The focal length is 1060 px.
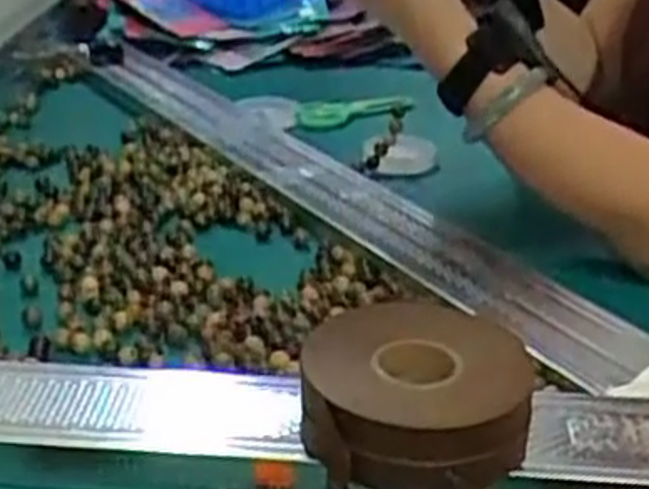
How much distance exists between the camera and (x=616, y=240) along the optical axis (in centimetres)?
67.5

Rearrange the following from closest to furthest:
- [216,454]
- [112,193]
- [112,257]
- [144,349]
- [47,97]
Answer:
[216,454]
[144,349]
[112,257]
[112,193]
[47,97]

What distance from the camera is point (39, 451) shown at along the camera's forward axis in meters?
0.51

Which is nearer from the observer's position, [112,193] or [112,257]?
[112,257]

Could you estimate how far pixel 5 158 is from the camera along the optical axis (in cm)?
89.5

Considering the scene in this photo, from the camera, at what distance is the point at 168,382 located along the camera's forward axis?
55.1 cm

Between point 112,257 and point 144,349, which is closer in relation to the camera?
point 144,349

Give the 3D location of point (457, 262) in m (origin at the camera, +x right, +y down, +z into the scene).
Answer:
(0.089, 0.012, 0.715)

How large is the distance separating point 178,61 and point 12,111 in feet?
0.68

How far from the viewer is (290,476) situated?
19.92 inches

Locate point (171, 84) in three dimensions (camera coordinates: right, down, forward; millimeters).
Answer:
(-153, -159, 1070)

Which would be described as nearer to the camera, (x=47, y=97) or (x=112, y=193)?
(x=112, y=193)

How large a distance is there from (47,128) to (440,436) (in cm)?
65.1

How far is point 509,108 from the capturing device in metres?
0.70

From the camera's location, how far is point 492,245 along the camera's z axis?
29.02 inches

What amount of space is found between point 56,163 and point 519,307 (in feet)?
1.39

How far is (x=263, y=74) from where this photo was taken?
1.14m

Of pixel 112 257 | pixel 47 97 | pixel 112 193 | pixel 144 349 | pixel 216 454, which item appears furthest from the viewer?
pixel 47 97

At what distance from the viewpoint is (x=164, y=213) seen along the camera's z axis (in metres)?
0.79

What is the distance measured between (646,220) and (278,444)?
0.30m

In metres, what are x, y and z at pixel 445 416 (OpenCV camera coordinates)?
(0.054, 0.077, 0.472)

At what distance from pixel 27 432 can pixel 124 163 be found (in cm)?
40.3

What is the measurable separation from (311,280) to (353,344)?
0.601ft
